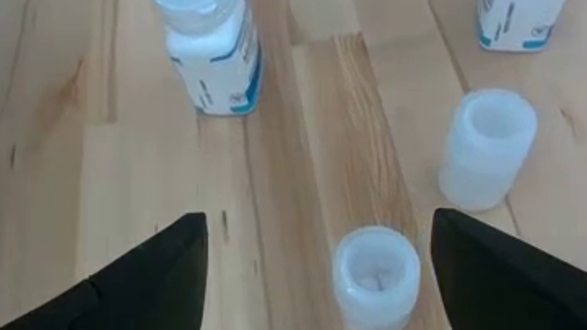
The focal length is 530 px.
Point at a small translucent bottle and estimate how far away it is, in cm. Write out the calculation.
Location: (490, 138)
Edges: (447, 139), (522, 160)
Span in pixels = √((522 − 447)² + (160 − 139)²) = 78 px
Physical span ≈ 3.0 cm
Distance from the camera = focal length × physical span / span in pixels = 530 × 3.0 / 78 = 20.4 cm
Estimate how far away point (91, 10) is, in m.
0.37
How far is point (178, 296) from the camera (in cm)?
8.4
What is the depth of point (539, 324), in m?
0.07
